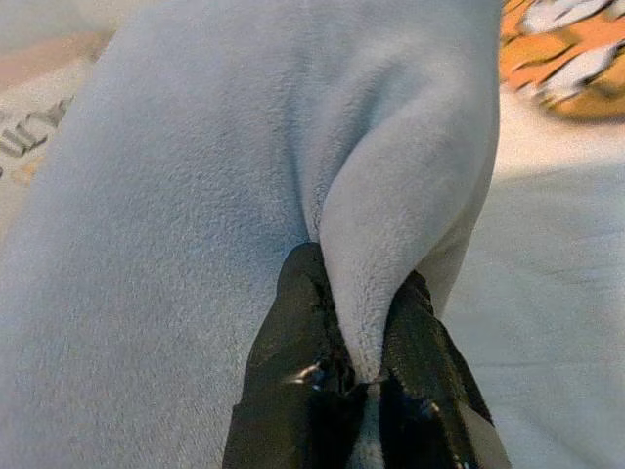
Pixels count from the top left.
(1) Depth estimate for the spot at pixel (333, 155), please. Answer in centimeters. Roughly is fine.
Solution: 9 cm
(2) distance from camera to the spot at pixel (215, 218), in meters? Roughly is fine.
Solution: 0.10 m
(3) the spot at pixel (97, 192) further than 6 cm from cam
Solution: Yes
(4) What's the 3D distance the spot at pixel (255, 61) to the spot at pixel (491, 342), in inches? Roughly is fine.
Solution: 10 in
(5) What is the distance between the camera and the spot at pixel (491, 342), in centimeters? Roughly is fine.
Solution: 27 cm
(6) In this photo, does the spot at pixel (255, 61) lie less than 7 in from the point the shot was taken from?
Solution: Yes
